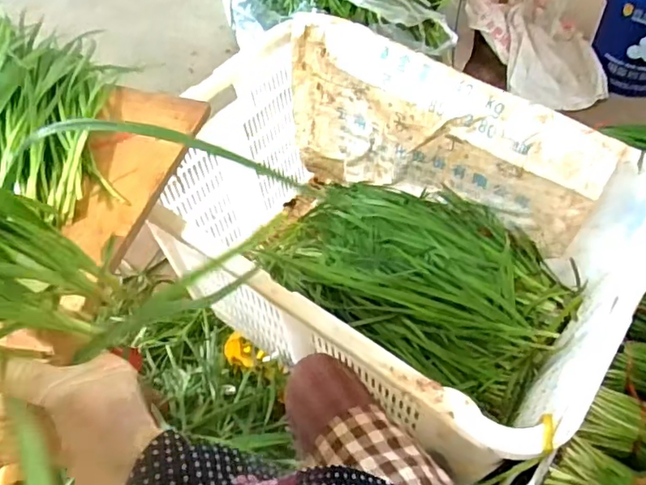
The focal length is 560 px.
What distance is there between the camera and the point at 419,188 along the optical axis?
3.347 ft

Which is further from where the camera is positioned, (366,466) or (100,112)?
(100,112)

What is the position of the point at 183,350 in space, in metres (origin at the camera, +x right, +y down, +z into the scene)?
(-0.285, 0.222, 1.154)

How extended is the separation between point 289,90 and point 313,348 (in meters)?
0.495

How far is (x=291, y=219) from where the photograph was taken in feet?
3.747

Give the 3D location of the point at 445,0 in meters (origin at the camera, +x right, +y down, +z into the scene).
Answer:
(0.314, -0.617, 1.405)

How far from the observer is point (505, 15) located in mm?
1651

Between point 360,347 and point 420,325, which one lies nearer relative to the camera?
point 360,347

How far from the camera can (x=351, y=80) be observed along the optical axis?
3.093ft

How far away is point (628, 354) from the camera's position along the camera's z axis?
97.6cm

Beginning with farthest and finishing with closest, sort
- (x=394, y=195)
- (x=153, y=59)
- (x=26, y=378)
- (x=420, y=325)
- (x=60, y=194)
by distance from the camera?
(x=153, y=59) > (x=394, y=195) > (x=420, y=325) > (x=60, y=194) > (x=26, y=378)

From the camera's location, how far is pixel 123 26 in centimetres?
187.4

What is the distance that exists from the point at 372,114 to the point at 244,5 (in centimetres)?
57.2

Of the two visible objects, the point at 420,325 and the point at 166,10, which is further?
the point at 166,10

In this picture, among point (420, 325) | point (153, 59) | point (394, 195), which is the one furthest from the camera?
point (153, 59)

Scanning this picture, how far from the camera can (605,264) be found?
793mm

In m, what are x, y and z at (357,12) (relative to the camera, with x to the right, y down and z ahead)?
(0.082, -0.539, 1.300)

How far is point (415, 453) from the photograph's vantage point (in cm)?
56.7

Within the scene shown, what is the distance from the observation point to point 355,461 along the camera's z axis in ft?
1.847

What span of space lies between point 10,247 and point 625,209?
75.2 cm

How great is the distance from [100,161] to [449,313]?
53.4 cm

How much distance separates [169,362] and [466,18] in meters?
1.267

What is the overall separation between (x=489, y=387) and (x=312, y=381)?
0.905 ft
